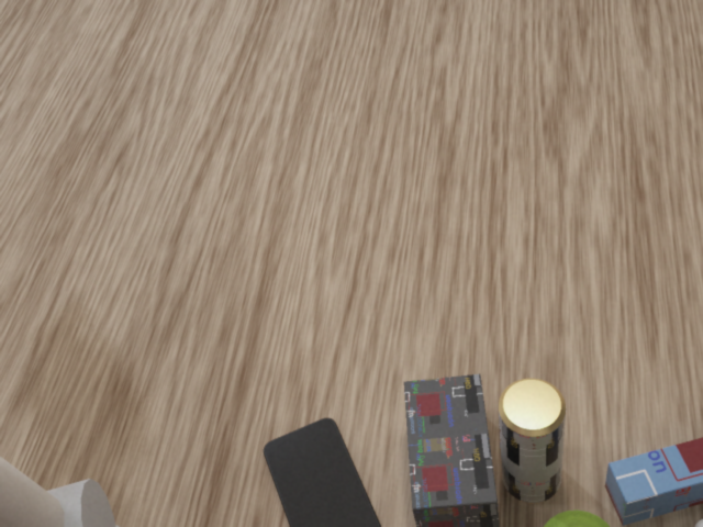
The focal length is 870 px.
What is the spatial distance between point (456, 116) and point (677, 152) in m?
0.273

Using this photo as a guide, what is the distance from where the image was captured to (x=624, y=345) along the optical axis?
867mm

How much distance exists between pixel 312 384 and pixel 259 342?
85 mm

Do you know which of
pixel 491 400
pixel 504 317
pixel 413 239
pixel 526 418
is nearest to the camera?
pixel 526 418

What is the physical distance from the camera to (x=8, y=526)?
1.938ft

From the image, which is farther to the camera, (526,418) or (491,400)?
(491,400)

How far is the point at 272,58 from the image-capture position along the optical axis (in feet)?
4.131

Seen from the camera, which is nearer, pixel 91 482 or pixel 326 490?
pixel 91 482

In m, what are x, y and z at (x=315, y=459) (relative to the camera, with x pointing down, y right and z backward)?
(0.188, -0.034, -0.831)

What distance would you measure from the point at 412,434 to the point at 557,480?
0.133m

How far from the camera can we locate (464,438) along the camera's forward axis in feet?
2.452

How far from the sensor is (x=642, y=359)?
0.854 m

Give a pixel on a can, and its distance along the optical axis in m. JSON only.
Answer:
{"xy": [532, 439], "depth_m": 0.683}

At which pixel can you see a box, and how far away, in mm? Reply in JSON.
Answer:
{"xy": [449, 453], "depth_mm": 740}

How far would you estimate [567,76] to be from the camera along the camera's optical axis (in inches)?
44.68

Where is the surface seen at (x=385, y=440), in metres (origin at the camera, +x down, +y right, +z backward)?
(0.172, 0.033, -0.842)

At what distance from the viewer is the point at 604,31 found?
1.181 meters

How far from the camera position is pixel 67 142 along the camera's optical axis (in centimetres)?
121.2

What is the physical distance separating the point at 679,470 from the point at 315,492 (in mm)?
322
